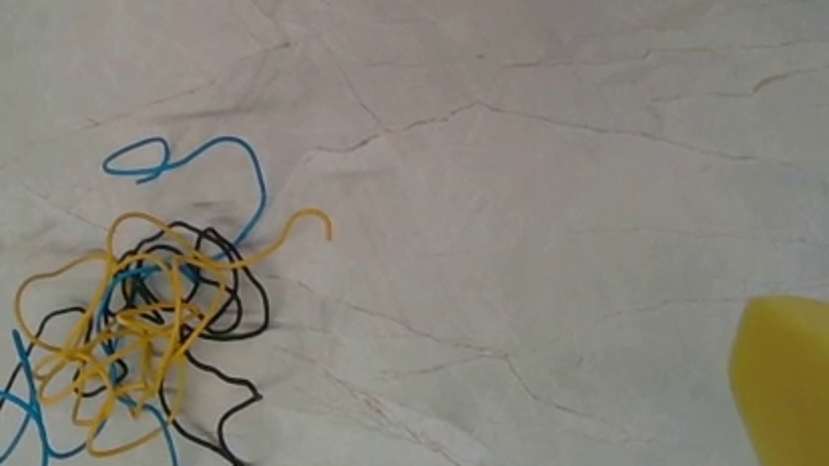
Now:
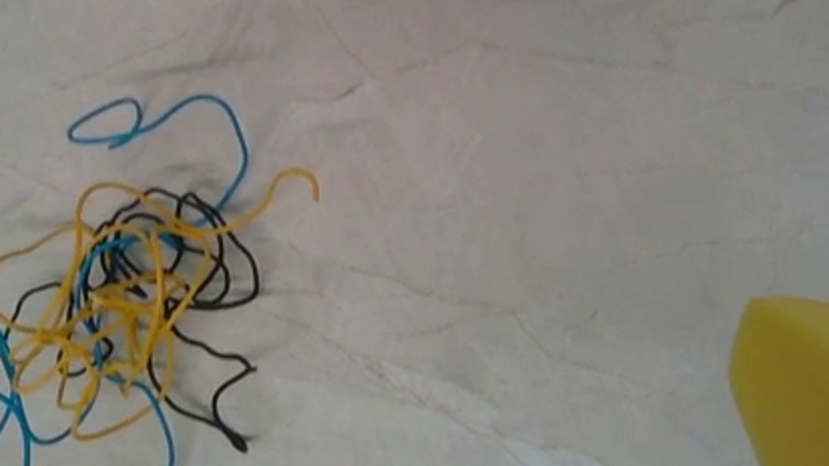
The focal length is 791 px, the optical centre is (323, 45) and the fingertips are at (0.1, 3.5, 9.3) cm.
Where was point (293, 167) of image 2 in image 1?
[308, 208]
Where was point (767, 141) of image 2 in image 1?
[744, 208]
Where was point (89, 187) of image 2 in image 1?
[117, 217]
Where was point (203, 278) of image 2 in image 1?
[217, 309]
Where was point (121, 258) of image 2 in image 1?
[141, 286]
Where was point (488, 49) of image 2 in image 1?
[493, 111]
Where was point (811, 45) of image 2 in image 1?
[786, 123]
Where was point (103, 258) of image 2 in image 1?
[124, 285]
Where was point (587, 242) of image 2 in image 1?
[575, 293]
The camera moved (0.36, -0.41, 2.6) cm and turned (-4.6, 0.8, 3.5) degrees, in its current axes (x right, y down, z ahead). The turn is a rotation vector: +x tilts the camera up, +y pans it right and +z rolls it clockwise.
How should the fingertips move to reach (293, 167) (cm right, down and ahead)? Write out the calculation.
Same point in image 1: (308, 208)
Lens distortion: small
Without the rotation = (308, 208) rotated by (4.6, -0.8, -3.5) degrees = (305, 144)
Disparity in y = 144 - 167 = -23 px
Pixels from centre = 144 - 45 = 99 px
Depth = (focal length * move down - pixels from centre * move ahead) / disparity = (791 * (-0.41) - 99 * 2.6) / (-23) = (-324.31 - 257.4) / (-23) = -581.71 / (-23) = 25.3 cm
Right of the camera = (x - centre x) * depth / focal length = (293 - 323) * 25.3 / 791 = -1.0 cm
Down from the camera = (y - centre y) * depth / focal length = (167 - 45) * 25.3 / 791 = 3.9 cm
From the fingertips = (right, down, depth) - fingertips = (-1.0, 3.9, 25.3) - (0.1, 3.5, 9.3) = (-1.1, 0.4, 16.0) cm
If I closed now, would that point be between the fingertips? no
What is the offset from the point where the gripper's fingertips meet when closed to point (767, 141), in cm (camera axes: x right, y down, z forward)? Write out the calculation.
Same point in image 1: (744, 208)
Lens distortion: small
Without the rotation = (744, 208) rotated by (4.6, -0.8, -3.5) degrees = (732, 117)
Disparity in x = 732 - 767 = -35 px
Pixels from centre = 732 - 323 = 409 px
Depth = (focal length * move right - pixels from centre * move ahead) / disparity = (791 * 0.36 - 409 * 2.6) / (-35) = (284.76 - 1063.4) / (-35) = -778.64 / (-35) = 22.2 cm
Right of the camera = (x - centre x) * depth / focal length = (767 - 323) * 22.2 / 791 = 12.5 cm
Down from the camera = (y - centre y) * depth / focal length = (141 - 45) * 22.2 / 791 = 2.7 cm
From the fingertips = (right, down, depth) - fingertips = (12.5, 2.7, 22.2) - (0.1, 3.5, 9.3) = (12.4, -0.8, 12.9) cm
If I closed now, would that point be between the fingertips? no
